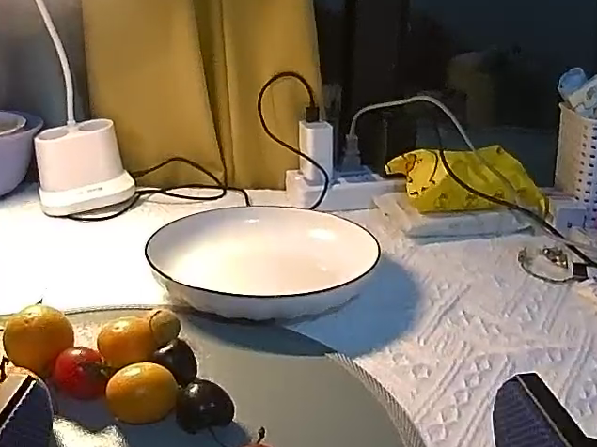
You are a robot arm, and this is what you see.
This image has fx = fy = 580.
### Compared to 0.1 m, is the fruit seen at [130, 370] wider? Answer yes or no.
no

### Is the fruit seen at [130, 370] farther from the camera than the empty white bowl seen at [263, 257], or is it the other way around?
the empty white bowl

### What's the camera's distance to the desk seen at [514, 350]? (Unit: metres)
0.347 m

